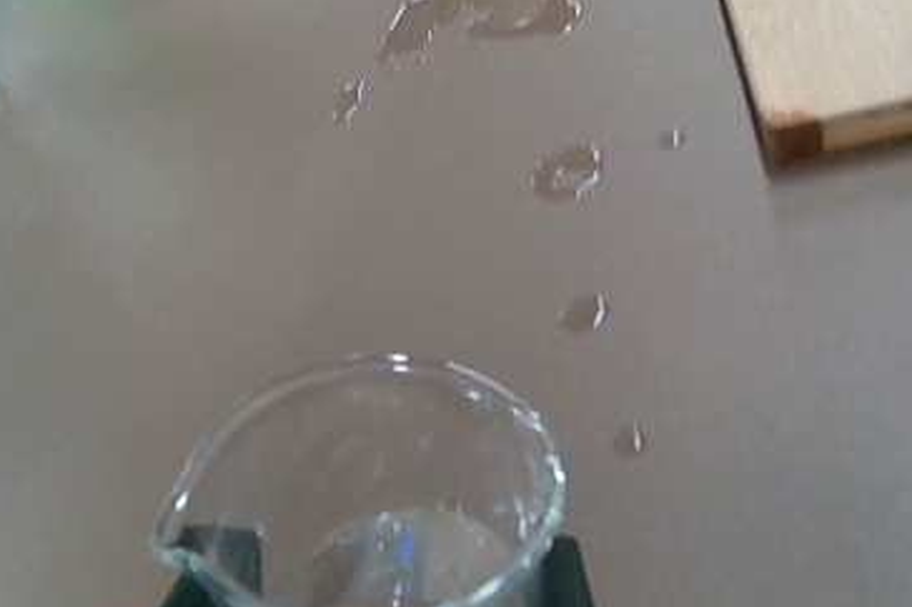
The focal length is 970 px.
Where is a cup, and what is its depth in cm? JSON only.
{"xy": [394, 482], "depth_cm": 17.3}
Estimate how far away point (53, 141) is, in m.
0.492
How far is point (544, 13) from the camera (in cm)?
41.2
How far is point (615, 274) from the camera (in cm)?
29.8
